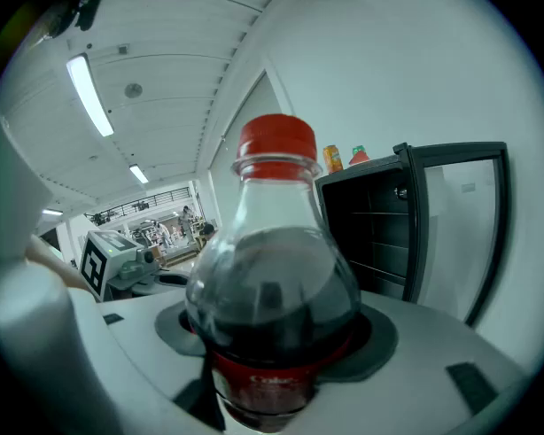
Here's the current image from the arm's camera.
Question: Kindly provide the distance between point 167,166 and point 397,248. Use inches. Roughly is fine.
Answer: 179

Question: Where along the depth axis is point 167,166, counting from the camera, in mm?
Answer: 2994

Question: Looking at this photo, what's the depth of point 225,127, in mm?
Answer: 2162

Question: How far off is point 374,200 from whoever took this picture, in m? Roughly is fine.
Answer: 0.59

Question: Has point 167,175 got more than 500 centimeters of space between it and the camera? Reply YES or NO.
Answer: NO

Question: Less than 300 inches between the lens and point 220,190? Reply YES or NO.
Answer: YES

